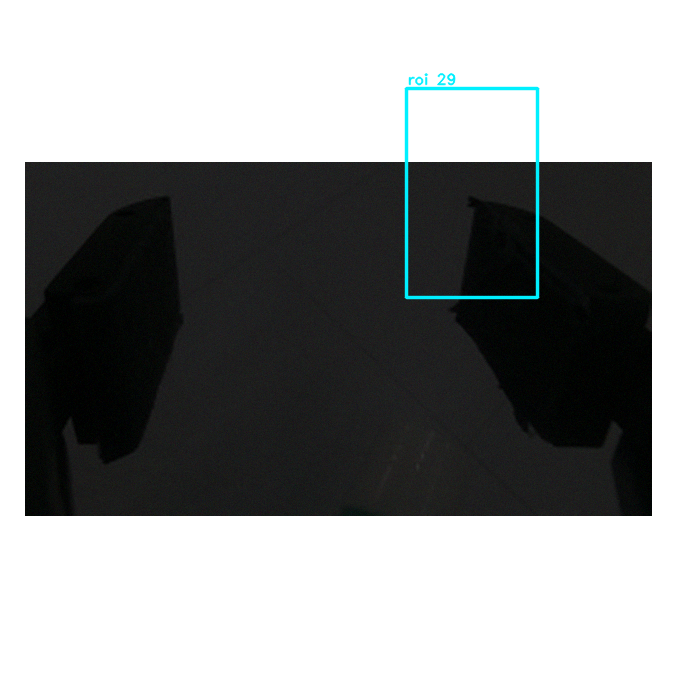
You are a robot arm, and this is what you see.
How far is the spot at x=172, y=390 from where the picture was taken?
0.156 m
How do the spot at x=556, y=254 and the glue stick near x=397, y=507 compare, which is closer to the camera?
The spot at x=556, y=254
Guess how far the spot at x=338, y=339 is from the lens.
0.176 m
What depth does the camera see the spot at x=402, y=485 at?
0.133 m
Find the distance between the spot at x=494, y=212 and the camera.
0.103 m
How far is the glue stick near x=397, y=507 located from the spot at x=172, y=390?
0.071 m
